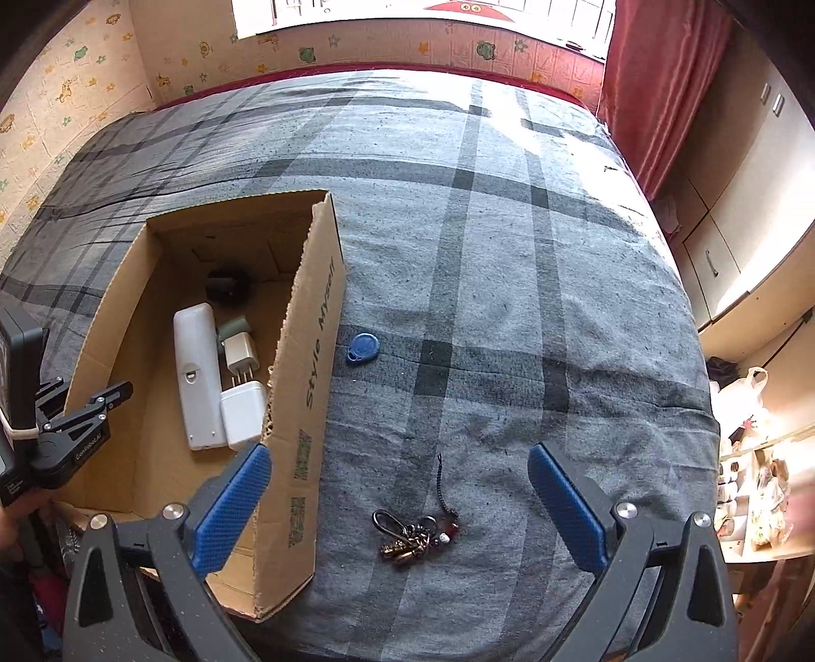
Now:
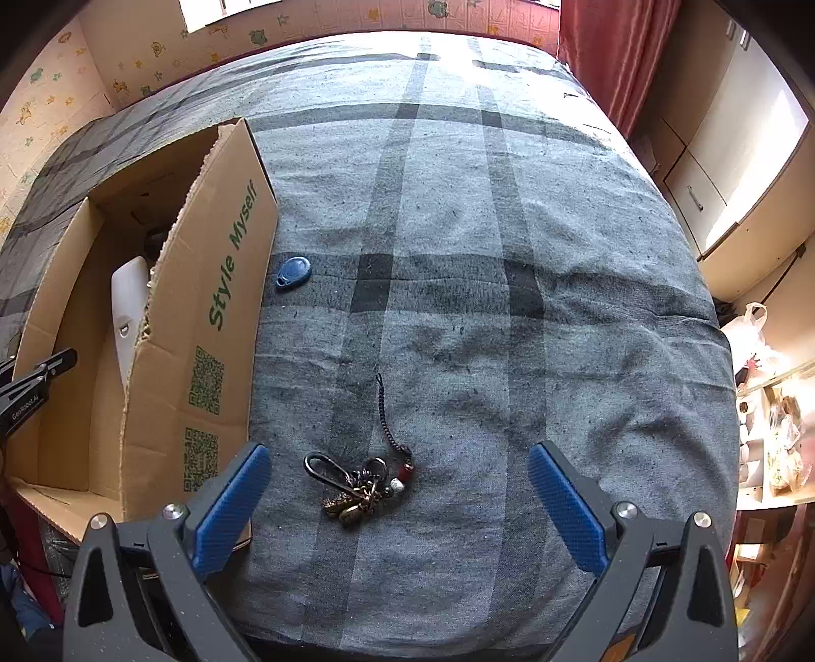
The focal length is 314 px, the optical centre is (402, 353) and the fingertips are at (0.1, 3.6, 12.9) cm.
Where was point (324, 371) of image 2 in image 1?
[390, 444]
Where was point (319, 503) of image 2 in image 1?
[377, 548]
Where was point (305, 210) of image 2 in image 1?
[371, 283]
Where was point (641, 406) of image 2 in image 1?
[633, 485]
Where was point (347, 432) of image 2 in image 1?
[406, 494]
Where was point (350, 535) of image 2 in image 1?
[400, 573]
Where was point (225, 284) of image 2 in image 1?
[315, 366]
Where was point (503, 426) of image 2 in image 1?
[527, 497]
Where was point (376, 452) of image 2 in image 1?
[429, 512]
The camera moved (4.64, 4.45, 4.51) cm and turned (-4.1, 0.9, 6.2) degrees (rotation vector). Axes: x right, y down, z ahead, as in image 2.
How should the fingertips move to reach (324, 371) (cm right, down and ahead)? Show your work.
Match in image 1: (390, 444)
Lens distortion: small
With the camera's turn undone = (390, 444) rotated by (4.1, -0.9, -6.2) degrees = (394, 421)
Parallax in x = 394 − 324 = 70 px
Pixels from centre = 394 − 402 = -8 px
Depth = (focal length × move right − pixels from centre × move ahead) ÷ parallax = (314 × 4.64 − (-8) × 4.51) ÷ 70 = (1456.96 − (-36.08)) ÷ 70 = 1493.04 ÷ 70 = 21.3 cm
Right of the camera = (x − centre x) × depth ÷ focal length = (324 − 402) × 21.3 ÷ 314 = -5.3 cm
Down from the camera = (y − centre y) × depth ÷ focal length = (371 − 353) × 21.3 ÷ 314 = 1.2 cm
Offset = (right, down, depth) − fingertips = (-5.3, 1.2, 21.3) − (0.1, 3.6, 12.9) = (-5.4, -2.4, 8.4) cm
Between the fingers? no
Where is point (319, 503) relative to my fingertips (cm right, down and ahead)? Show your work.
Match in image 1: (377, 548)
Lens distortion: too large to triangulate
Depth ≈ 17.8 cm
Right of the camera ≈ -5.2 cm
Down from the camera ≈ 9.5 cm
Offset = (right, down, depth) − fingertips = (-5.2, 9.5, 17.8) − (0.1, 3.6, 12.9) = (-5.3, 5.9, 4.9) cm
Between the fingers? no
